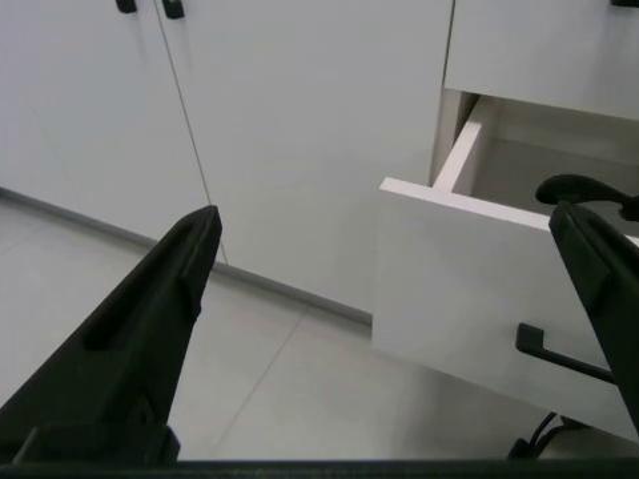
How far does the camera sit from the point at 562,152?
61.8cm

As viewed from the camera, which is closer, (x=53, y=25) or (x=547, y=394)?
(x=547, y=394)

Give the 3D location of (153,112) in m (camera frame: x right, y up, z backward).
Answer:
(-0.246, 0.190, -0.679)

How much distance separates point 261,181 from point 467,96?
324 millimetres

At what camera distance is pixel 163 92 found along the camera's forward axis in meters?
0.646

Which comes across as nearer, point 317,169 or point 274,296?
point 317,169

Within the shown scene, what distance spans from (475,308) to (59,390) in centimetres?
33.5

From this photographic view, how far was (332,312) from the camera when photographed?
0.842 meters

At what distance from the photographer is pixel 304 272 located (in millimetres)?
747

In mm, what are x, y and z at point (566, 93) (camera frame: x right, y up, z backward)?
(242, 143, -408)

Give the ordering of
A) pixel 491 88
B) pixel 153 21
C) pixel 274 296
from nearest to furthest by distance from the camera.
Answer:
pixel 491 88, pixel 153 21, pixel 274 296

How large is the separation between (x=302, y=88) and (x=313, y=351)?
46.2cm

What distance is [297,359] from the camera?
78.2 cm

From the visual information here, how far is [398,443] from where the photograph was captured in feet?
2.200

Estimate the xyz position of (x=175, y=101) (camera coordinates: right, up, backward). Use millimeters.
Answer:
(-204, 197, -646)

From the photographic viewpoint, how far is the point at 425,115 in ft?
1.593

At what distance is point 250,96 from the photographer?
1.903ft

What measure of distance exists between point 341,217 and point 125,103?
37.6 centimetres

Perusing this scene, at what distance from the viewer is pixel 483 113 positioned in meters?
0.466

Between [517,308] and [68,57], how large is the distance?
72.1 centimetres

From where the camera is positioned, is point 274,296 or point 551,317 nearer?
point 551,317

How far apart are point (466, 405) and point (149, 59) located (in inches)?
27.90

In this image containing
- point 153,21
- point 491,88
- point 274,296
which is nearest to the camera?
point 491,88
